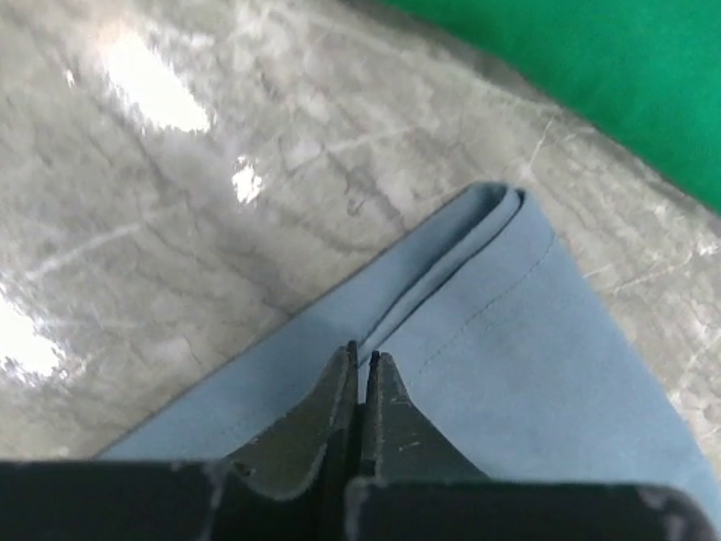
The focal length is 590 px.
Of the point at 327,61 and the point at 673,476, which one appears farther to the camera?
the point at 673,476

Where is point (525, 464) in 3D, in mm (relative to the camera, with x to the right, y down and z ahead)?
(57, 67, 198)

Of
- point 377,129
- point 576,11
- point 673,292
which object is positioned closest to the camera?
point 576,11

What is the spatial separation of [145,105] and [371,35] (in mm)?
63

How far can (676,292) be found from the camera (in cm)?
21.1

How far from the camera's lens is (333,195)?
0.17m

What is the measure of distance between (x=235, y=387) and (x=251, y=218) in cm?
4.8

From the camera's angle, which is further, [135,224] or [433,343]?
[433,343]

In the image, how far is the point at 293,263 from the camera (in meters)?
0.17

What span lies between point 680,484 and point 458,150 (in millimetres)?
159

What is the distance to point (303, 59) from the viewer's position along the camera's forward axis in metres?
0.16

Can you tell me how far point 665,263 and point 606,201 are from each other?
36 mm

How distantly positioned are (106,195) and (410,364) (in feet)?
0.32

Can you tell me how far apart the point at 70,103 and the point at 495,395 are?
5.77 inches

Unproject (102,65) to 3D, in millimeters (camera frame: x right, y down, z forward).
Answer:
(-63, -50, 149)

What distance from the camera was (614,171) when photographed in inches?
7.69

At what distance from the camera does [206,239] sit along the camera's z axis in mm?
162

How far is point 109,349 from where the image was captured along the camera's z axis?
16.0cm

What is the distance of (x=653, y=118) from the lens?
0.543 feet

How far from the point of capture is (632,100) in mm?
162

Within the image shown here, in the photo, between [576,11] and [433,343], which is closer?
[576,11]

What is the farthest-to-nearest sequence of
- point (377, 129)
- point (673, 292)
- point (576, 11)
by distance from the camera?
point (673, 292), point (377, 129), point (576, 11)

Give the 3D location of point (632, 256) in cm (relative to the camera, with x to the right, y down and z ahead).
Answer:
(9.6, -0.5, 20.3)
